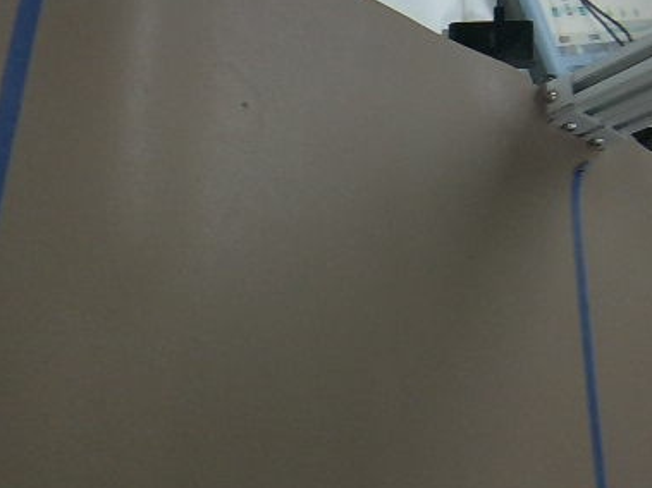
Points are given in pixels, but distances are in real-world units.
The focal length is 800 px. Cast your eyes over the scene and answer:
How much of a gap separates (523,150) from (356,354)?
0.23 metres

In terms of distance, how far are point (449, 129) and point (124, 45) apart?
0.23 m

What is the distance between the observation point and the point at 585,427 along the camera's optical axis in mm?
526

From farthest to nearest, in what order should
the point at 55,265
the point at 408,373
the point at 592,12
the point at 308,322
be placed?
the point at 592,12 > the point at 408,373 > the point at 308,322 > the point at 55,265

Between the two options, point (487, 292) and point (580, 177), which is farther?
point (580, 177)

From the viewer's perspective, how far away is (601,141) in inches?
24.23

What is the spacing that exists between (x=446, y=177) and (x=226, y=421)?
0.741ft

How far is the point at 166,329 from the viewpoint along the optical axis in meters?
0.36

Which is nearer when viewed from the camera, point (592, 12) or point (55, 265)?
point (55, 265)

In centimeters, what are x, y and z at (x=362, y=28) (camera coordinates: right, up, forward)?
(2.2, 13.4, 50.2)

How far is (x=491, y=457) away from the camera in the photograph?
0.47 metres

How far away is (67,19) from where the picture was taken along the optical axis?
37.1 cm

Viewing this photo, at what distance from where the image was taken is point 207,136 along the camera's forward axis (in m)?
0.40

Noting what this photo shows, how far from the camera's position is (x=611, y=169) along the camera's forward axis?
0.64 m

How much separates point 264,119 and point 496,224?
182 millimetres

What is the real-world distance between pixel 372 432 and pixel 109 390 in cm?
14.7

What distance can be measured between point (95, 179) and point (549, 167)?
1.143ft

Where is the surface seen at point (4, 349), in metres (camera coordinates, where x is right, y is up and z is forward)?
(-0.129, -0.043, 0.310)

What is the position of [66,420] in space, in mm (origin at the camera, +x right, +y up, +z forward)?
(-106, -72, 319)

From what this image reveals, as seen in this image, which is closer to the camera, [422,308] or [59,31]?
[59,31]

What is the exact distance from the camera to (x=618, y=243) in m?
0.61

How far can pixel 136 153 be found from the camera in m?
0.38

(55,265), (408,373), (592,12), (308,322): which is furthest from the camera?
(592,12)
